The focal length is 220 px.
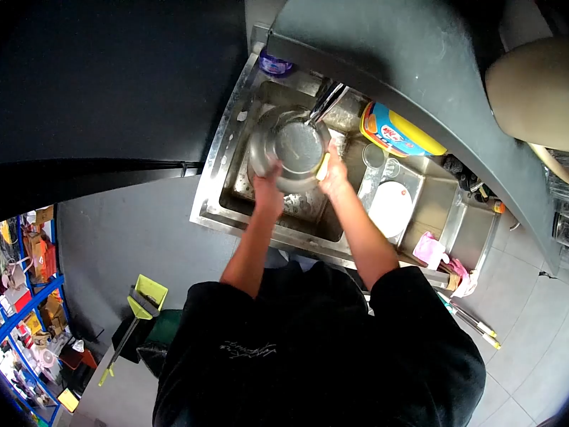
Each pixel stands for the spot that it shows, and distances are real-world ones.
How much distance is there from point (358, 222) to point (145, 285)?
1574 millimetres

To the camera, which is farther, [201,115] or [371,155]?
[371,155]

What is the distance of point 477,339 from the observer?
645 mm

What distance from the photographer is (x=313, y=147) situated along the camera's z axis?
511mm

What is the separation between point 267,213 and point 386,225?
2.410 feet

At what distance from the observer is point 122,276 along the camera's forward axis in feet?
4.068

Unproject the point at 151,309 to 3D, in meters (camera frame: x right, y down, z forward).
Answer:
(-0.989, 0.712, 1.290)

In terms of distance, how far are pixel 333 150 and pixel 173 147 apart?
0.417m

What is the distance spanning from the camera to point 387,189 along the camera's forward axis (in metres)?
0.943

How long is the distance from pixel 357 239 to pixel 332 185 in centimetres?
14.2

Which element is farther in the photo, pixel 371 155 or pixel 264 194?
pixel 371 155

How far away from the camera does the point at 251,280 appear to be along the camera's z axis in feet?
1.432

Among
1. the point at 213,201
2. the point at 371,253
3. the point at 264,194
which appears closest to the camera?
the point at 371,253

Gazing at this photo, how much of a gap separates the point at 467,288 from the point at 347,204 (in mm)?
1033

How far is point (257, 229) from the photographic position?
1.540 ft

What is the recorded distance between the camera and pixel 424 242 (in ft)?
2.676

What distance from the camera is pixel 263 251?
1.548ft

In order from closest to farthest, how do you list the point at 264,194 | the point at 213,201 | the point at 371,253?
the point at 371,253 → the point at 264,194 → the point at 213,201

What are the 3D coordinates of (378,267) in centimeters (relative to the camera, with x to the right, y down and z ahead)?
(19.4, 11.4, 41.8)

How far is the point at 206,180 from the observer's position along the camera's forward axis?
23.91 inches

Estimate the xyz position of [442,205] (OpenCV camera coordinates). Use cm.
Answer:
(70.9, -3.6, 80.0)

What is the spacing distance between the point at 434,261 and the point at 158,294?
68.31 inches
